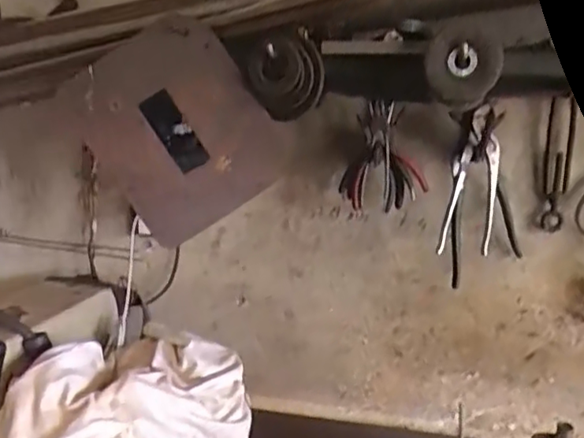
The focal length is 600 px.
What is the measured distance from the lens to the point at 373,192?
898mm

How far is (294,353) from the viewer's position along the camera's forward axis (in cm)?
104.4

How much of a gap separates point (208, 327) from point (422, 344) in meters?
0.368

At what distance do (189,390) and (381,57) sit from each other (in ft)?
1.510

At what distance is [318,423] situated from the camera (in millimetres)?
1013

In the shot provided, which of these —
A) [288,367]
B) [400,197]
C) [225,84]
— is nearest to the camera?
[225,84]

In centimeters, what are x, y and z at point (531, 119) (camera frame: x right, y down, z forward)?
(34.4, -14.3, 86.8)

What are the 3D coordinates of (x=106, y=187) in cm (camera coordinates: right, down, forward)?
(-31.7, -5.5, 103.6)

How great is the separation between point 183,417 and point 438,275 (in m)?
0.488

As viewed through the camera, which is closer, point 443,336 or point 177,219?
point 177,219

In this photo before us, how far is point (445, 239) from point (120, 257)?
0.509 m

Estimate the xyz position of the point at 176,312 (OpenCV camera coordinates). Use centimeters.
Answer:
(-20.0, 16.1, 104.5)

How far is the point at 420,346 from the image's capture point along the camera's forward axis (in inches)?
39.58

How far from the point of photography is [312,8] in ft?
2.296

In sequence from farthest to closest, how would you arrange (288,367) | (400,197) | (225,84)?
(288,367), (400,197), (225,84)

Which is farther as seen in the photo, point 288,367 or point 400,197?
point 288,367

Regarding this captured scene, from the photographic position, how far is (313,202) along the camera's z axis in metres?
1.008

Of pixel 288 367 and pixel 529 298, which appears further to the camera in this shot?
pixel 288 367

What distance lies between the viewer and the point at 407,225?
3.140 ft

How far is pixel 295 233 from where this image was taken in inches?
38.36

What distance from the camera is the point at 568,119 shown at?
86.3 centimetres

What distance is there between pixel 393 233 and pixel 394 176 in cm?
11.3

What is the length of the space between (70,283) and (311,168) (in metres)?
0.425
